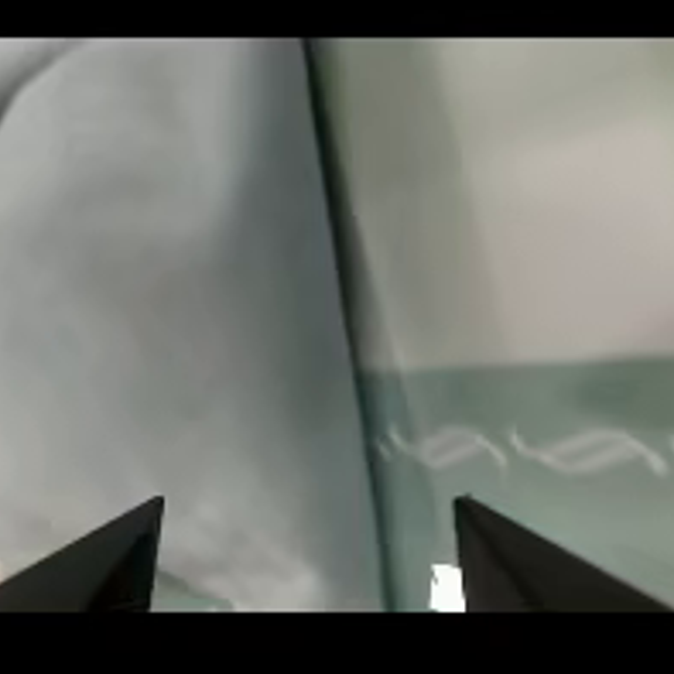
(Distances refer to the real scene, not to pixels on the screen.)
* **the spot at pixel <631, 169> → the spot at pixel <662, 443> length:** 4.8 centimeters.
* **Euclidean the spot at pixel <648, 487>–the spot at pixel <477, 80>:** 8.0 centimeters.
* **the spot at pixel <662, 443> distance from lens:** 14.0 centimeters.
